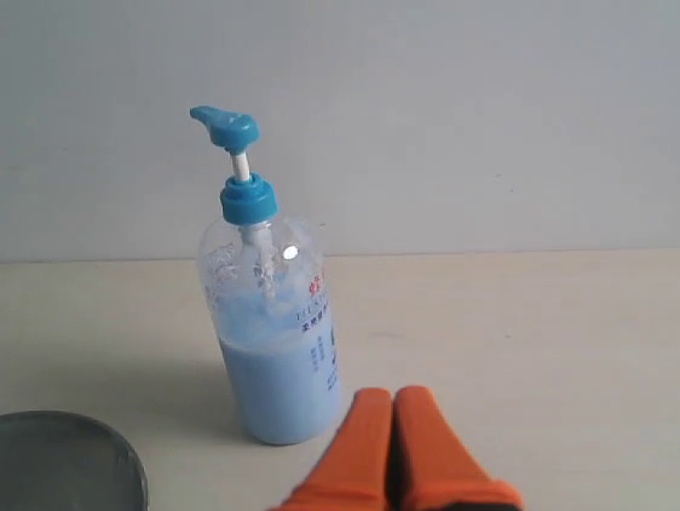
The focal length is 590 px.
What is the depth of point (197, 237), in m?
0.71
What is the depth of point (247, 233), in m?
0.40
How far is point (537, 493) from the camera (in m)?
0.44
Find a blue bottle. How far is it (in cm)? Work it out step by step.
Pixel: (272, 325)
Opposite edges: (201, 282), (321, 263)
Apparent size = √((321 − 201)² + (282 − 263)²) = 121 px
Actual size ≈ 8.6 cm
Distance from the camera = focal length × actual size ÷ apparent size = 590 × 8.6 ÷ 121 = 41.9 cm
